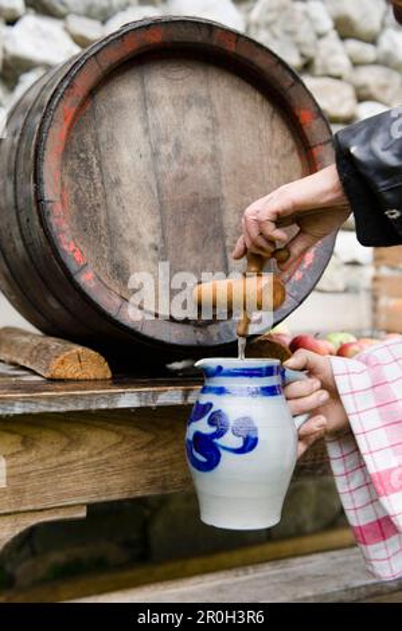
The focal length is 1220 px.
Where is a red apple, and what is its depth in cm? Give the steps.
Position in the image: (312, 345)
Edge pixels: (291, 343), (334, 348)
Size in pixels = √((334 − 291)² + (348 − 343)²) = 43 px
Physical size ≈ 7.1 cm
Depth = focal length × physical size ÷ size in pixels = 1220 × 7.1 ÷ 43 = 201.4 cm
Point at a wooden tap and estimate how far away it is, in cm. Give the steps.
Position in the image: (245, 290)
Edge pixels: (199, 306), (280, 278)
Size in pixels = √((280 − 199)² + (306 − 278)²) = 86 px
Physical size ≈ 10.5 cm
Depth = focal length × physical size ÷ size in pixels = 1220 × 10.5 ÷ 86 = 149.0 cm
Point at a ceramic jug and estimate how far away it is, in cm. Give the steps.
Position in the image: (242, 442)
Edge pixels: (238, 529), (246, 360)
Size in pixels = √((246 − 238)² + (529 − 360)²) = 169 px
Physical size ≈ 19.8 cm
Depth = focal length × physical size ÷ size in pixels = 1220 × 19.8 ÷ 169 = 142.9 cm
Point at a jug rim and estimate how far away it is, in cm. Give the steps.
Position in the image: (238, 361)
Edge pixels: (194, 364), (280, 361)
Size in pixels = √((280 − 194)² + (364 − 361)²) = 86 px
Physical size ≈ 10.1 cm
Depth = focal length × physical size ÷ size in pixels = 1220 × 10.1 ÷ 86 = 143.3 cm
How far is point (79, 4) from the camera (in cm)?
239.1
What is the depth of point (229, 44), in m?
1.758
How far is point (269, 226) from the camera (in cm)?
147.0
